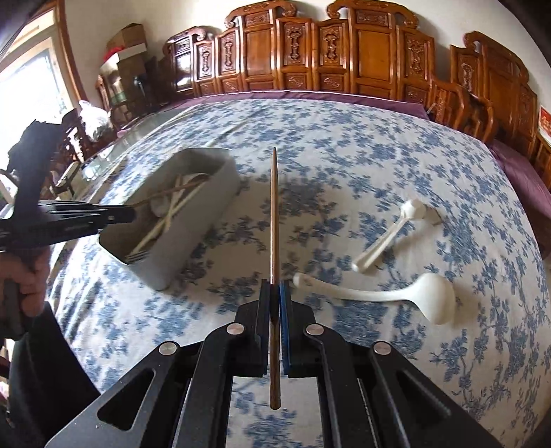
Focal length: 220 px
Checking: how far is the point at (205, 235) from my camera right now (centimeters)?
approx. 26.0 cm

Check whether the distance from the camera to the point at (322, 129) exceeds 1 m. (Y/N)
N

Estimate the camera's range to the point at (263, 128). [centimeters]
approx. 45.9 cm

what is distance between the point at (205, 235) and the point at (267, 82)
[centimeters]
approx. 130.1 cm

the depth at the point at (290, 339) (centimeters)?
approx. 7.4 cm

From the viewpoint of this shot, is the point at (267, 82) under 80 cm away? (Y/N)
N

